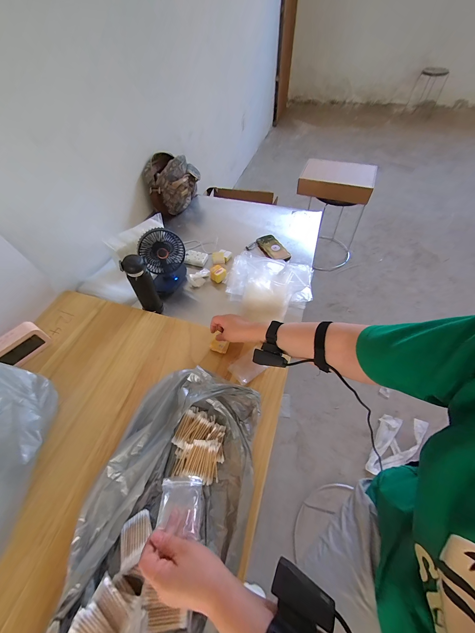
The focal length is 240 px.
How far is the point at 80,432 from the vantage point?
576mm

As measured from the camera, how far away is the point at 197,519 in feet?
1.249

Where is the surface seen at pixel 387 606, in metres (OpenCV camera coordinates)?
(0.200, 0.385, 0.322)

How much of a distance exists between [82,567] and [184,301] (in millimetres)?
762

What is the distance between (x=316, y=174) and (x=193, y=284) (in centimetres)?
97.3

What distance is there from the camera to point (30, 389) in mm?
479

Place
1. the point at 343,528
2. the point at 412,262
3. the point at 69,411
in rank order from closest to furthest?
1. the point at 343,528
2. the point at 69,411
3. the point at 412,262

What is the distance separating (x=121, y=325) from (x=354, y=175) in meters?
1.375

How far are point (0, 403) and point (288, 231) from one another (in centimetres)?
108.1

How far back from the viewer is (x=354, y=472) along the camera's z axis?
3.051 feet

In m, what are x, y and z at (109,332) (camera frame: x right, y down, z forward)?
(-0.380, 0.046, 0.717)

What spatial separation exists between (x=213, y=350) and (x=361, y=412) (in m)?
0.812

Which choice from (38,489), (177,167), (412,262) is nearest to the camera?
(38,489)

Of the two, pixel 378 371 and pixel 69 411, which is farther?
pixel 69 411

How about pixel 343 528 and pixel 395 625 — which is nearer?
pixel 395 625

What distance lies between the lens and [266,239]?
3.411 ft

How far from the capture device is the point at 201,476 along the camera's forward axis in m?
0.488

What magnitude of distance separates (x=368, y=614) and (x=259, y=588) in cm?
61.3

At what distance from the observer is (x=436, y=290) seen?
1.356m

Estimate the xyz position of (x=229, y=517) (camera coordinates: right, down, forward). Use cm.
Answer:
(-1.4, 37.9, 45.7)

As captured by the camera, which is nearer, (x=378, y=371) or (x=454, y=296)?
(x=378, y=371)

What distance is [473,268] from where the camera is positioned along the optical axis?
152.4 cm

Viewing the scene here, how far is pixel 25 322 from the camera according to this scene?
64.8 centimetres
